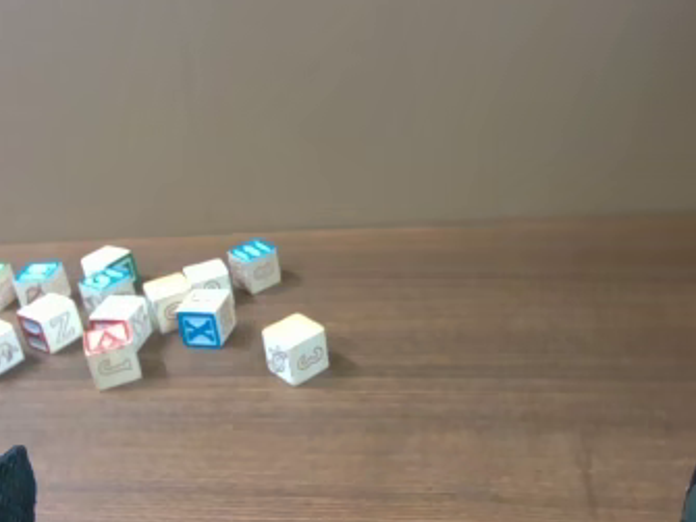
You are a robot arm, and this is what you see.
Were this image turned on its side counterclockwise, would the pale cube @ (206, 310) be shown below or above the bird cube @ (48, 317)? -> above
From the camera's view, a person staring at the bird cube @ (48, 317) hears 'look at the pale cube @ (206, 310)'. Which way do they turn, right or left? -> right
